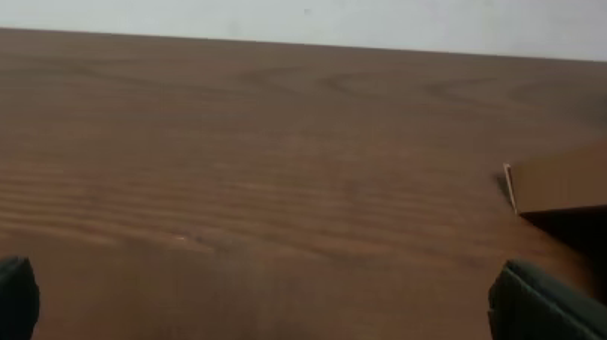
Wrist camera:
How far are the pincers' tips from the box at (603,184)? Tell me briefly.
Something like 27.6 cm.
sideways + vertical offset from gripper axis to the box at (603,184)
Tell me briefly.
It's 20.1 cm to the right and 9.1 cm down.
